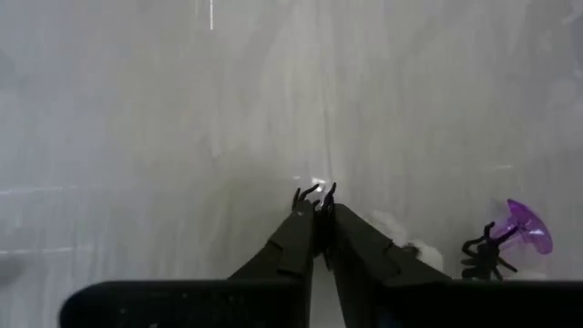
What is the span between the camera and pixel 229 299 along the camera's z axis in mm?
35

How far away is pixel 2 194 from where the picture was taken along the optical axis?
0.091 m

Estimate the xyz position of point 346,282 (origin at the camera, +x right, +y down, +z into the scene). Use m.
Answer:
(0.013, 0.030, 0.075)

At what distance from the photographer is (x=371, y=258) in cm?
6.7

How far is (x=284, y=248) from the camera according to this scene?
0.235 ft

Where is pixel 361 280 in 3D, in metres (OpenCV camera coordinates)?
(0.015, 0.025, 0.065)

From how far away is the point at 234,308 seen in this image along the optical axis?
36 millimetres

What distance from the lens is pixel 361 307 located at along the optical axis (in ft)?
0.214

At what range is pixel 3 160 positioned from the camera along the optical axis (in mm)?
91

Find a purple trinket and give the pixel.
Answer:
(526, 226)

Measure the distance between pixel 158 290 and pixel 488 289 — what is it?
4.0 centimetres

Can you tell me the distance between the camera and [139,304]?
3.6cm

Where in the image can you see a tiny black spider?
[325, 208]
